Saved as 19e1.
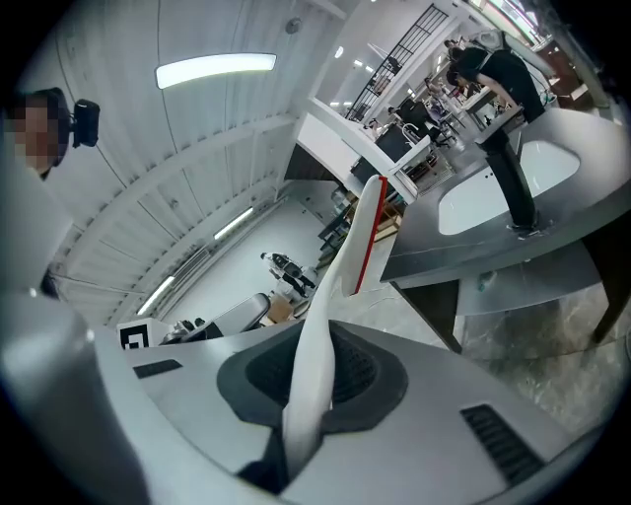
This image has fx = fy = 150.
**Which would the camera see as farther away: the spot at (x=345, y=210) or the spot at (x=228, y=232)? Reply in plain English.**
The spot at (x=228, y=232) sits farther back.

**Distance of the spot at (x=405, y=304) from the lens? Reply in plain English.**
It's roughly 1.18 meters from the lens.

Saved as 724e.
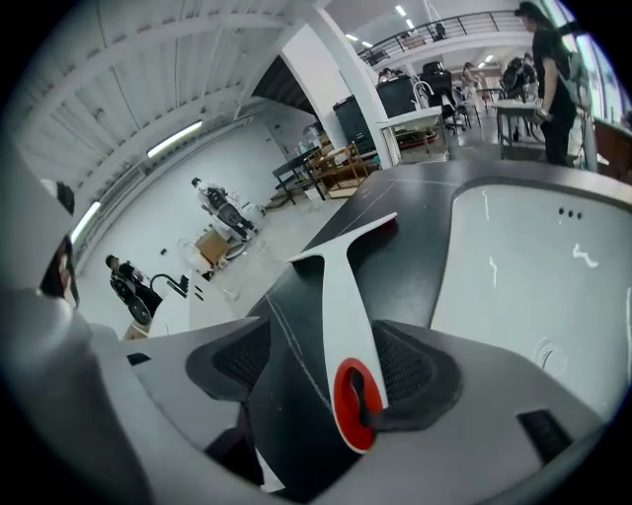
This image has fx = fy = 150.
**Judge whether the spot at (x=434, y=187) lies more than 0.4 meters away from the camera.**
nope

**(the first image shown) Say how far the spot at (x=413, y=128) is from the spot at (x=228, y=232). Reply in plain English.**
Roughly 5.12 meters.

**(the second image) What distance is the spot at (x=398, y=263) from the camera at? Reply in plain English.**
I'd say 0.14 meters.

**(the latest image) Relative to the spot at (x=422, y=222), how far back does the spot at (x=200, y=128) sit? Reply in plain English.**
Roughly 2.32 meters farther from the camera.

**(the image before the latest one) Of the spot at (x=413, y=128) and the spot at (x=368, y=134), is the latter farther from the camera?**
yep

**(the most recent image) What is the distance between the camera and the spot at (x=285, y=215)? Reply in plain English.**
Approximately 2.96 meters.

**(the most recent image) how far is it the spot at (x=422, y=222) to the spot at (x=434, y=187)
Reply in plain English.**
Around 0.10 meters, point to point.

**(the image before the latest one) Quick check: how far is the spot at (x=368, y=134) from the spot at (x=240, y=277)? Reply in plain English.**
Approximately 5.80 meters.

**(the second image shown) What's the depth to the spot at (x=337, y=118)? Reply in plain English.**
Depth: 2.10 meters.

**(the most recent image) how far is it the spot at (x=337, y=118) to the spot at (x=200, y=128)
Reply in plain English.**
~3.26 meters

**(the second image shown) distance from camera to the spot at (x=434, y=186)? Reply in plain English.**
Roughly 0.20 meters.

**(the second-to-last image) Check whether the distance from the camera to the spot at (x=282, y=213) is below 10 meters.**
yep

